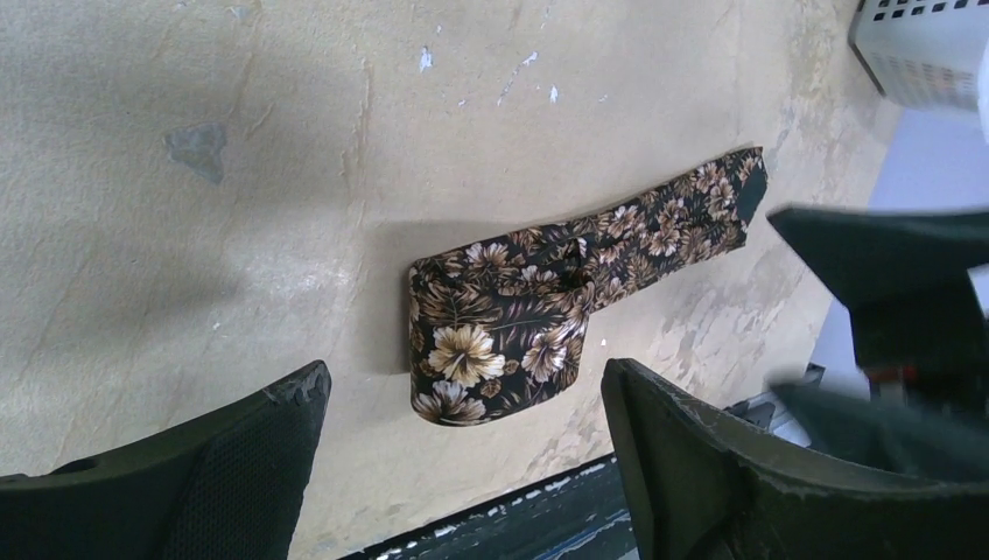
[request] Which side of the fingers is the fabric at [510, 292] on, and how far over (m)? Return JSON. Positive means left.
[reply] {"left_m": -0.011}
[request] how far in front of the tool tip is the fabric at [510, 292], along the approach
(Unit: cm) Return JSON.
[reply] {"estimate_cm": 5.5}
